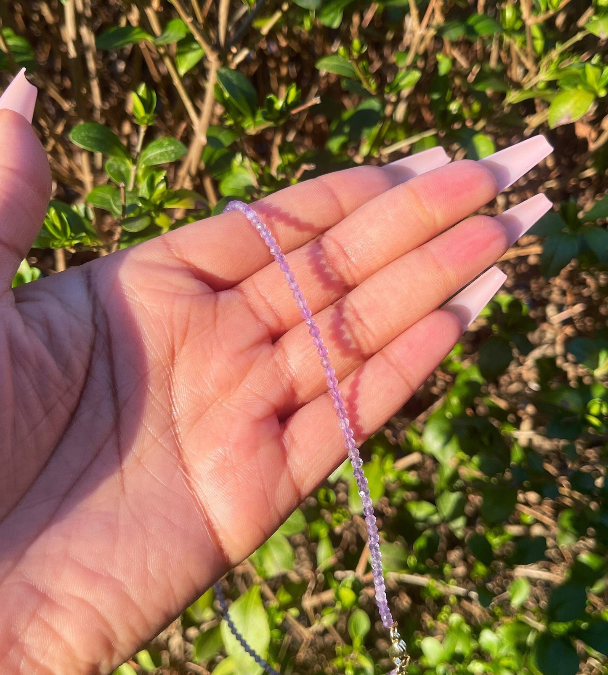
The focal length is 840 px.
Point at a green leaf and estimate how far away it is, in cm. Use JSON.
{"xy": [98, 140], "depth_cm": 29.0}
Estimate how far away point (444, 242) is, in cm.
28.8
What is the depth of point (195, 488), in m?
0.264
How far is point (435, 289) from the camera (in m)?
0.286
